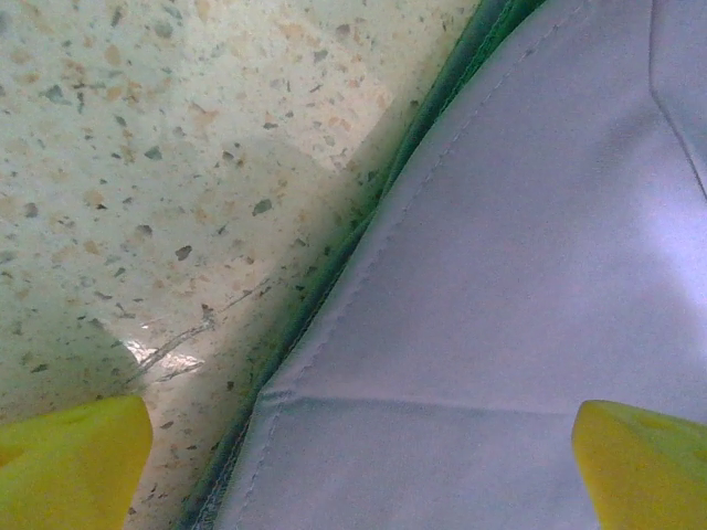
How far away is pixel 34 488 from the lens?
0.207 ft

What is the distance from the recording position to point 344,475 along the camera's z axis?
0.132 m

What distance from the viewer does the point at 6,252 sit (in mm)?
74

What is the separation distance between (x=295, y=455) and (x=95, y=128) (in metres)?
0.094

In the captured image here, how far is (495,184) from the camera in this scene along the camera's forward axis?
0.123 metres

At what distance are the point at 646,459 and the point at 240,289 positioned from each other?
3.32 inches

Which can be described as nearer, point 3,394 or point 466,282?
point 3,394

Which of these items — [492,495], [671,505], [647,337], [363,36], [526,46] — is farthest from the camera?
[647,337]

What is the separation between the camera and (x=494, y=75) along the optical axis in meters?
0.107

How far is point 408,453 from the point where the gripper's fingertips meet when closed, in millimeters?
67

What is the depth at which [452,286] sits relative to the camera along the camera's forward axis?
13.3cm

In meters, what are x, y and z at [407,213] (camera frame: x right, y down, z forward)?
(0.014, -0.013, 0.112)

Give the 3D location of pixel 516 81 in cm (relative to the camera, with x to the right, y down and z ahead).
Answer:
(4.2, -4.8, 11.1)

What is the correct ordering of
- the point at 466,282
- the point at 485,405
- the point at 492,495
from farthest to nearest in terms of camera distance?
the point at 492,495
the point at 485,405
the point at 466,282

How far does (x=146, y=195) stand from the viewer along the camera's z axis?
81 millimetres

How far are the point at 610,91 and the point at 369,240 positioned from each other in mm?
90

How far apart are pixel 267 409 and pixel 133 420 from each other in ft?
0.112

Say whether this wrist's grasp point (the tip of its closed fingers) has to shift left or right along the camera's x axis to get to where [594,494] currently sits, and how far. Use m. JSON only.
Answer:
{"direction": "right", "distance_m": 0.048}

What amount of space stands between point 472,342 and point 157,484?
10.5cm

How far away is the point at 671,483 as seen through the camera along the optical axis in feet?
0.216

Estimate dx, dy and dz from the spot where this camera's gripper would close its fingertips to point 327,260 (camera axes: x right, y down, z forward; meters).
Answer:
(-0.008, -0.035, 0.014)

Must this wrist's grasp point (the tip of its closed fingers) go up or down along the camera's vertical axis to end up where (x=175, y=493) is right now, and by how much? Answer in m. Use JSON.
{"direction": "down", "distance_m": 0.027}

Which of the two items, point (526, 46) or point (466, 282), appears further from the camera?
point (466, 282)

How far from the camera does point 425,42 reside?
0.095 meters

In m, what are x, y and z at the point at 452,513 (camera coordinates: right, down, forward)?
(0.042, 0.106, 0.181)

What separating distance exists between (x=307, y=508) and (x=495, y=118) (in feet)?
0.406

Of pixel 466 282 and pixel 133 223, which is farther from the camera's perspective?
pixel 466 282
